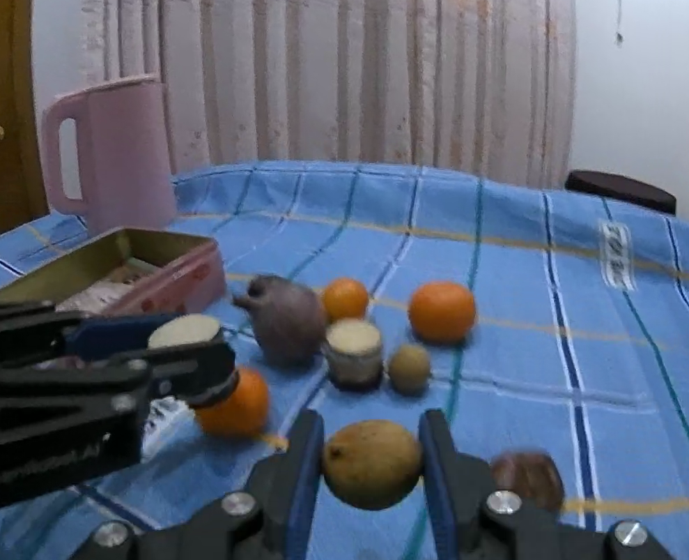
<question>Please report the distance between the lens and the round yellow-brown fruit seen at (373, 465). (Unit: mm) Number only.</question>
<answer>96</answer>
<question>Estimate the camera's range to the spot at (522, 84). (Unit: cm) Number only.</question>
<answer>189.9</answer>
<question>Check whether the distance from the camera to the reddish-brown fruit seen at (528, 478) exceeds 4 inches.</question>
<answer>yes</answer>
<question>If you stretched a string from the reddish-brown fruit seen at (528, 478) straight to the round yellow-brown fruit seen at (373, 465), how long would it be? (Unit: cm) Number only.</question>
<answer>9.0</answer>
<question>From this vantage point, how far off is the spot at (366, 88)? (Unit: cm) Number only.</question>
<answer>143.3</answer>
